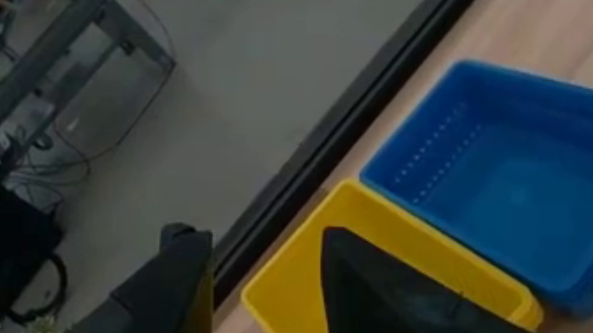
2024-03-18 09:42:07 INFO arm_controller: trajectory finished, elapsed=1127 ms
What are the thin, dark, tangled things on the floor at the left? Cables.
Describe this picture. A black two-fingered gripper is held near a yellow bin and a blue bin on a wooden surface, with a grey floor, a metal frame and cables beyond the edge.
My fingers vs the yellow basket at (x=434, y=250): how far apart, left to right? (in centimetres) It comes to 12.1 cm to the right.
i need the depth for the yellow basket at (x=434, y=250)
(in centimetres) Roughly 35.5 cm.
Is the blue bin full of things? No, the blue bin looks empty.
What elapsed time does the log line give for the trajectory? 1127 ms
